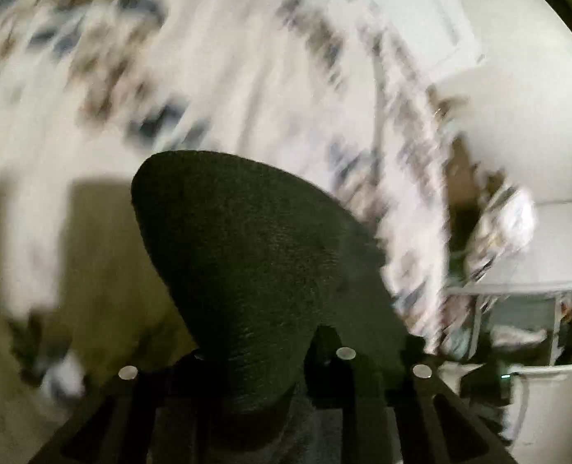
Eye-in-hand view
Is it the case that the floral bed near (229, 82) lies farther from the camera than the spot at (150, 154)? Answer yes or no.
Yes.
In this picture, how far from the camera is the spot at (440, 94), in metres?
1.293 m.
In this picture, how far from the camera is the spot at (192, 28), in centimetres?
17.1 cm.
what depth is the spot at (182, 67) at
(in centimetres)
16.6 cm.
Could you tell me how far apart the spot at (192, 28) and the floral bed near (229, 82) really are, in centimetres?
7.4 cm.
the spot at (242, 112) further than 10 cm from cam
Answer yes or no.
Yes.
